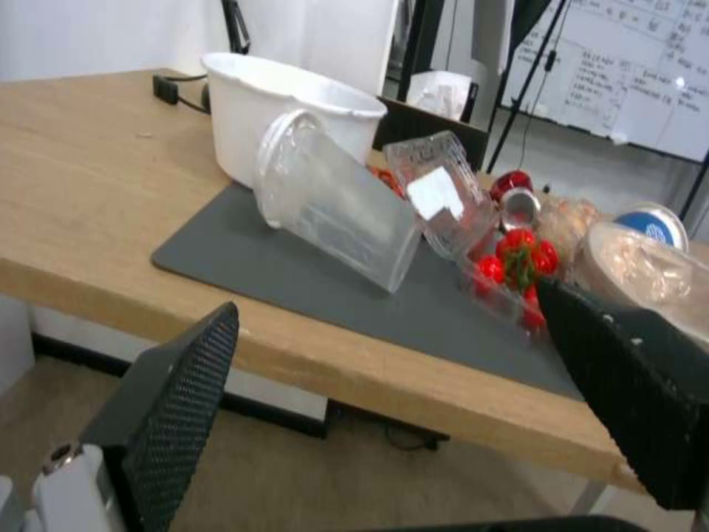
(1) How far back from the lens is pixel (x=565, y=160)? I need it in feet. A rough figure will do.
Solution: Its depth is about 9ft.
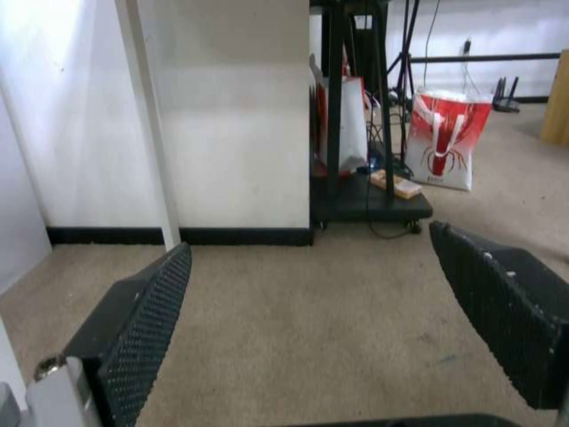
(2) How far back from the lens is pixel (x=364, y=188)? I need it in feet. A rough figure will do.
Solution: Its depth is about 4ft.
